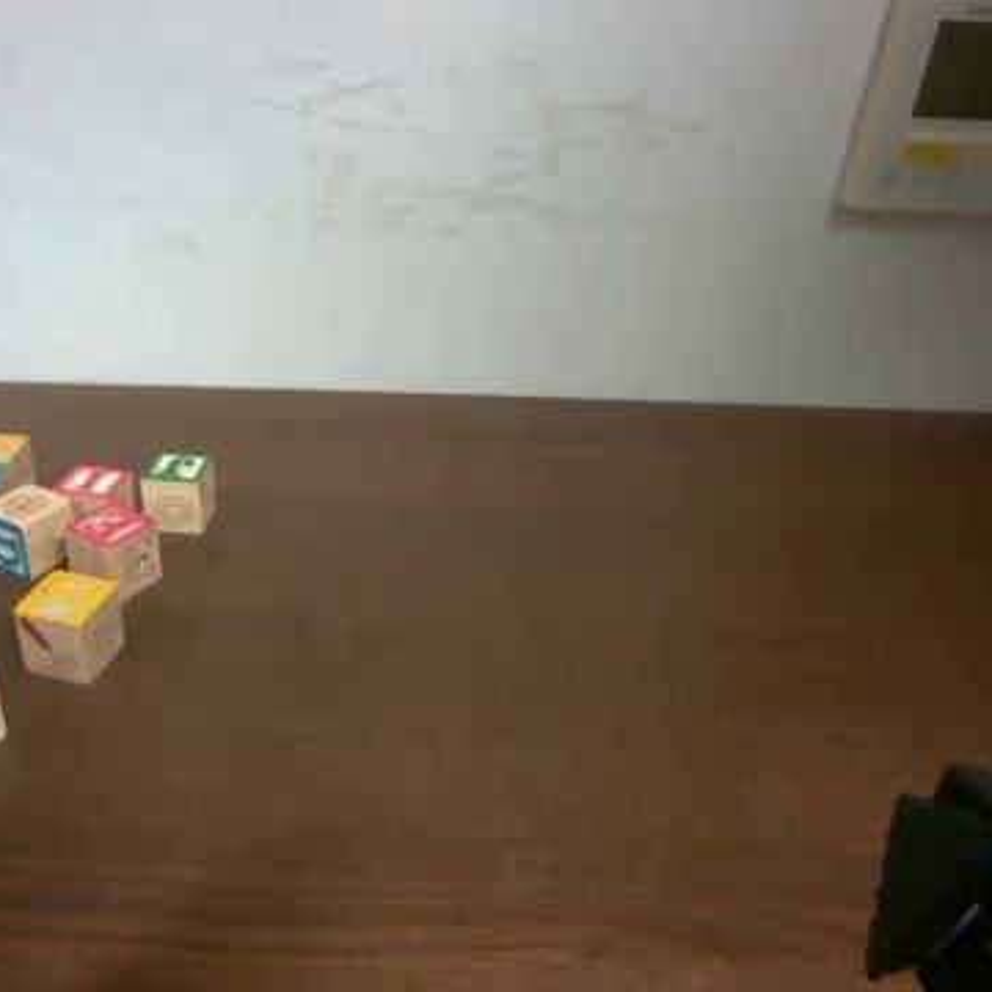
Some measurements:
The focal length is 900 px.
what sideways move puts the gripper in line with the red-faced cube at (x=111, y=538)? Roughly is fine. left 12 centimeters
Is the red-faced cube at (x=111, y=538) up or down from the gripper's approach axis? down
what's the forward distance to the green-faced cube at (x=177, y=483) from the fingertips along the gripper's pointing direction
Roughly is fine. 33 centimeters
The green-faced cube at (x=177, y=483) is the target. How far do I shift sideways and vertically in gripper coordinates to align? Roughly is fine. left 10 centimeters, down 11 centimeters
